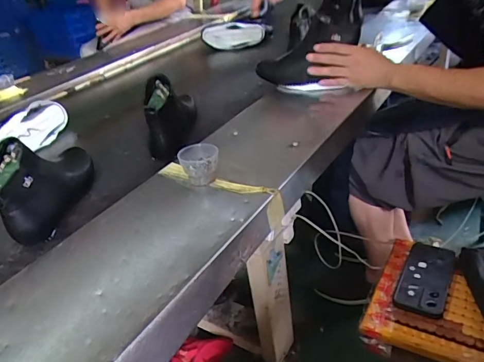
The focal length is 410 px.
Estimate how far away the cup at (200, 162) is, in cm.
67.1
